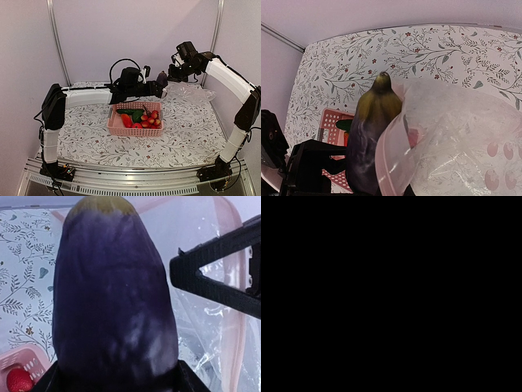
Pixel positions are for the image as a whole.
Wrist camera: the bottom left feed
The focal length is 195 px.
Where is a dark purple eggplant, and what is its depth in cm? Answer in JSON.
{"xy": [113, 309], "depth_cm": 7.2}
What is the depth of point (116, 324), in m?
0.071
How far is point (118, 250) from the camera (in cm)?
7.8
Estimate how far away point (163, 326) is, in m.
0.075
